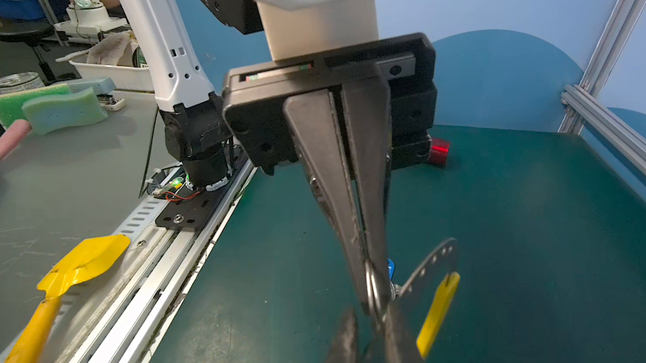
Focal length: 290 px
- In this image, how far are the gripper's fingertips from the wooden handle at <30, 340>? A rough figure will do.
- 16 inches.
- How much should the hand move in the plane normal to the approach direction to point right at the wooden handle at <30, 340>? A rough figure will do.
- Left: 13 inches, then down: 7 inches.
